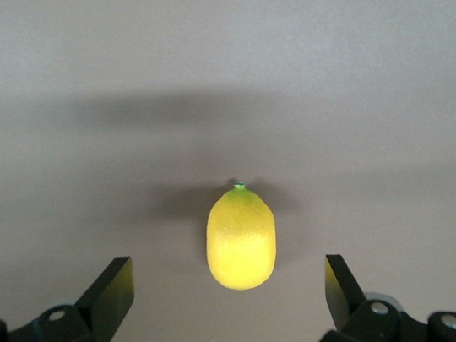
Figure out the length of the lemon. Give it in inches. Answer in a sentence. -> Measured along its longest side, the lemon is about 3.4 inches.
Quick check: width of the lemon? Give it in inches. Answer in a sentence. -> Width-wise, the lemon comes in at 2.1 inches.
